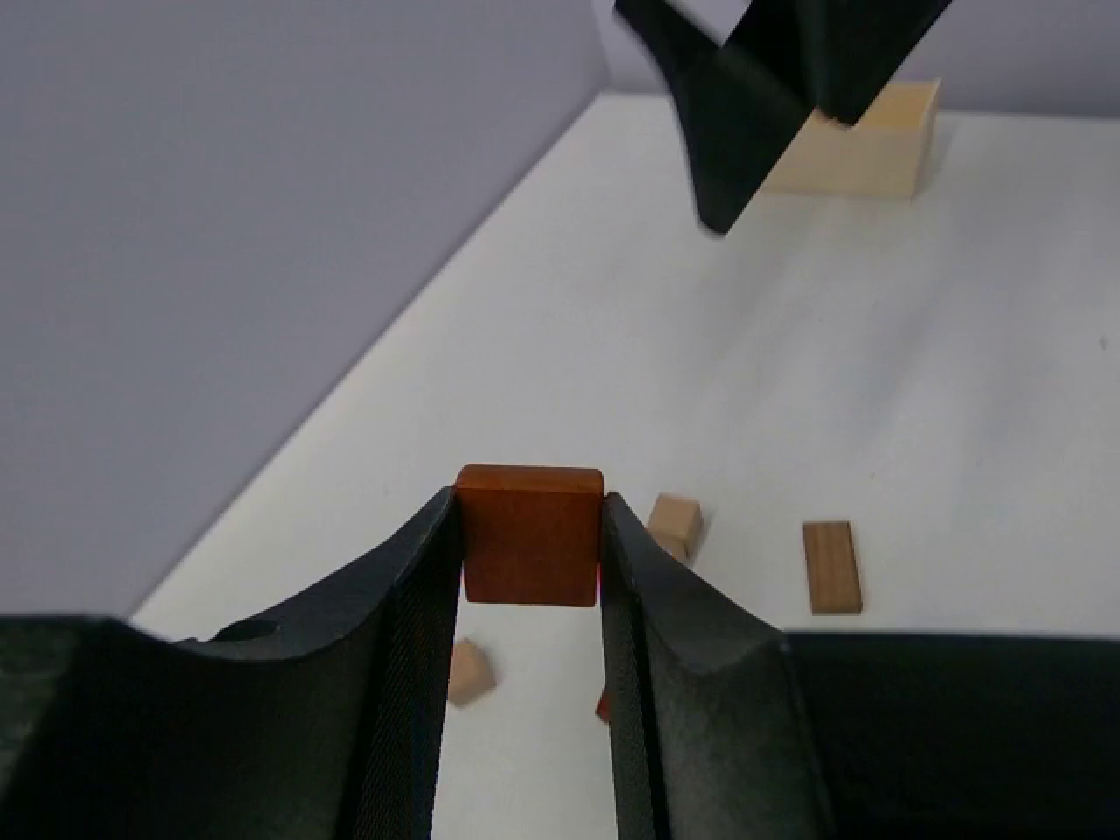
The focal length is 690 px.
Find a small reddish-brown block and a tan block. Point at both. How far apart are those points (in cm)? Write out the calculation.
Small reddish-brown block: pixel (531, 517), depth: about 14.3 cm
Tan block: pixel (674, 517), depth: about 48.4 cm
Difference across the image: about 9.9 cm
Depth difference = 48.4 - 14.3 = 34.1 cm
Straight-line distance = sqrt(difference across the image^2 + depth difference^2) = sqrt(9.9^2 + 34.1^2) = 35.5 cm
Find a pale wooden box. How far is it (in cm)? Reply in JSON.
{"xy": [877, 156], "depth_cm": 61.8}
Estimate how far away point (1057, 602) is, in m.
0.406
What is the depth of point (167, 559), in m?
0.611
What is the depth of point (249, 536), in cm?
63.1
